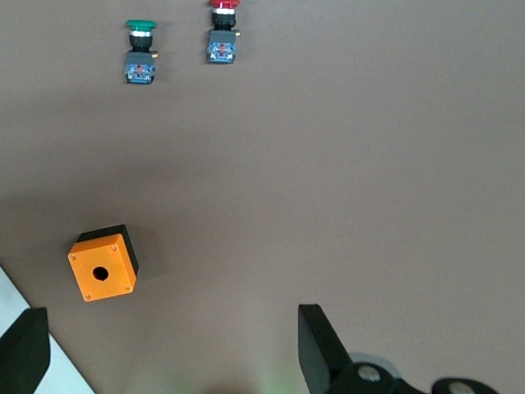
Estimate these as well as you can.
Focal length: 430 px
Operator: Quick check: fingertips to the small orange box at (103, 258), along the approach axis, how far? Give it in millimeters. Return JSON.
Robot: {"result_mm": 404}
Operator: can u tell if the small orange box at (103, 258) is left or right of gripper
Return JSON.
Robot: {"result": "left"}
